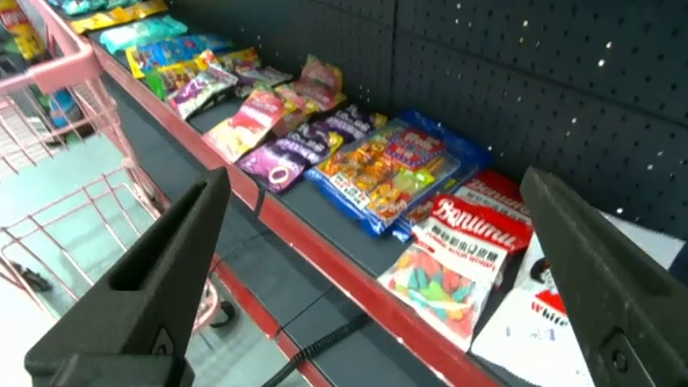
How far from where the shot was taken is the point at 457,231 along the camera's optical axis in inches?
19.16

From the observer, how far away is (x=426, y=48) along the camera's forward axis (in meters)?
0.61

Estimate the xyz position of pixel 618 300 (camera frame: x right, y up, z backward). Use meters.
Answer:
(0.058, -0.023, -0.080)

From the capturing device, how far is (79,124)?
0.52 m

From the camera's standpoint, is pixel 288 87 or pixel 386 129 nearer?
pixel 386 129

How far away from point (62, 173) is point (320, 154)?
1.29m

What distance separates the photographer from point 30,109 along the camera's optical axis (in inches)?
20.30

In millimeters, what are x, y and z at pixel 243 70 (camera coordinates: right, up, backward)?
(-235, 291, -910)

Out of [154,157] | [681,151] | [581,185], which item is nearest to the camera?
[681,151]

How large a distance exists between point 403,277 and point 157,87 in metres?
0.69

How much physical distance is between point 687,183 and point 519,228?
0.632 ft

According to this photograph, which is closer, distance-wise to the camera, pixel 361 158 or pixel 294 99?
pixel 361 158

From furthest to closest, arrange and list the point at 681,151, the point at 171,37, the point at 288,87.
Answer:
1. the point at 171,37
2. the point at 288,87
3. the point at 681,151

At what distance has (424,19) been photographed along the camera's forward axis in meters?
0.59

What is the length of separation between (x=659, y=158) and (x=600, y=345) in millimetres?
489

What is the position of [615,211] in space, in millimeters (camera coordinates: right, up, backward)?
(374, -25, -525)

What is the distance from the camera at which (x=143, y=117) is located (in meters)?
1.48

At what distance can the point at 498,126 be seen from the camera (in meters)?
0.59

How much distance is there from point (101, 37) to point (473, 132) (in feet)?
3.34

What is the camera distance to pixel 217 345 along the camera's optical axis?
965 millimetres

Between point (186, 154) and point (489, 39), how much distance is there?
109.4 centimetres

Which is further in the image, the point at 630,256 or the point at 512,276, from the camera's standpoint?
the point at 512,276

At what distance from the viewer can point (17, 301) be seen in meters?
1.09
